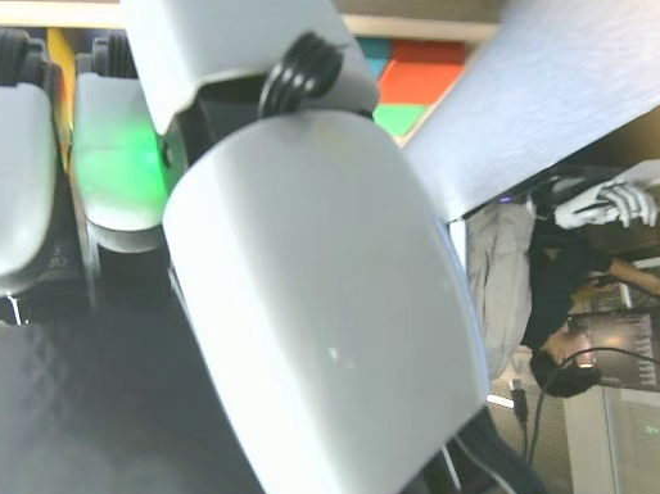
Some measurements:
From the lens, point (615, 178) is about 41.4in away.
Of point (479, 110) and point (100, 3), the one with the larger depth is point (479, 110).
Taking depth into account, point (100, 3) and point (640, 57) are 10.9in apart.
Of point (439, 25) and point (505, 95), the more distant from the viewpoint is point (505, 95).
The camera sees point (640, 57) at a depth of 9.4in.
Point (385, 114) lies at roughly 8.2in from the camera.
A string stretched from point (615, 178) to point (505, 95) would measure 38.9in.
